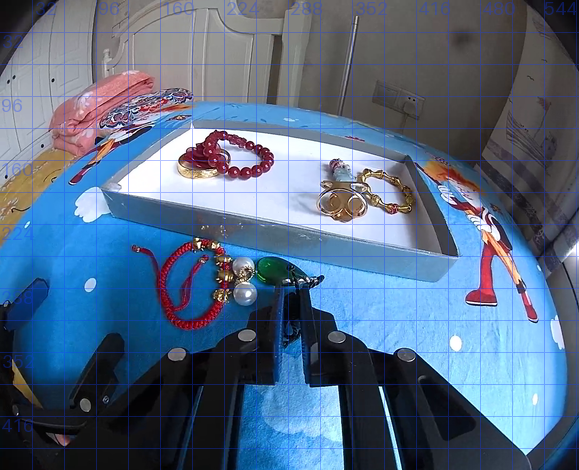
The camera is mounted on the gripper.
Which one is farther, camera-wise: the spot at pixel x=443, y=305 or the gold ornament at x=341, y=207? The gold ornament at x=341, y=207.
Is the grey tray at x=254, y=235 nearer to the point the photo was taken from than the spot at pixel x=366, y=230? Yes.
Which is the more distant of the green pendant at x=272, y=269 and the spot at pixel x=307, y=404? The green pendant at x=272, y=269.
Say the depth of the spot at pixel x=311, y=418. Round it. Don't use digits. Eight centimetres.
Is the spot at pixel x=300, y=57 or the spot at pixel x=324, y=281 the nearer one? The spot at pixel x=324, y=281.
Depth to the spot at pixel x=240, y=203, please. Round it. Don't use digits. Nineteen centimetres.
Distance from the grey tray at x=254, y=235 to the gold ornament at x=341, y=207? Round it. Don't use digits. Eight centimetres.
